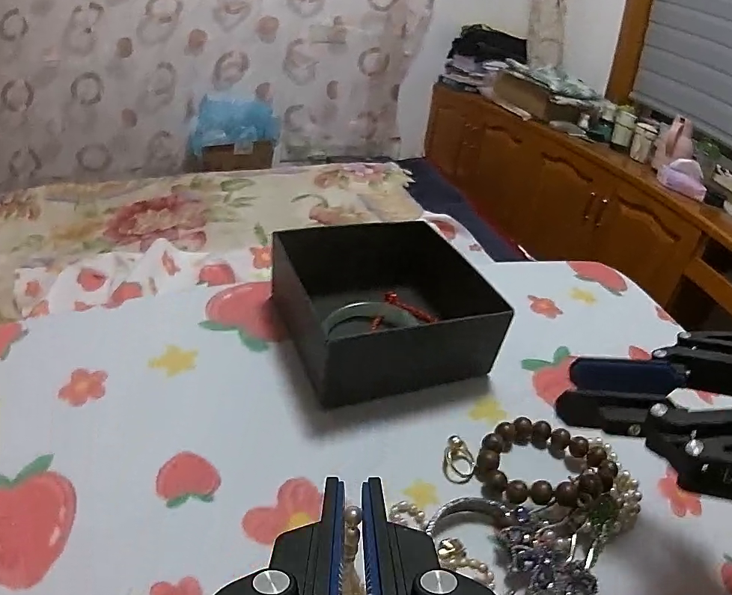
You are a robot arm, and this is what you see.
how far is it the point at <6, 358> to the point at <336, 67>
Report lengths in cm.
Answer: 202.1 centimeters
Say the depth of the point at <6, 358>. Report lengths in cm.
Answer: 26.7 centimeters
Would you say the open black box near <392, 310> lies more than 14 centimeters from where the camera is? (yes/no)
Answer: Yes
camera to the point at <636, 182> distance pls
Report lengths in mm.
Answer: 1270 millimeters
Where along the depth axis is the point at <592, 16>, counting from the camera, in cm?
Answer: 166.0 centimeters
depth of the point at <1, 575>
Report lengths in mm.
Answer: 145 millimeters
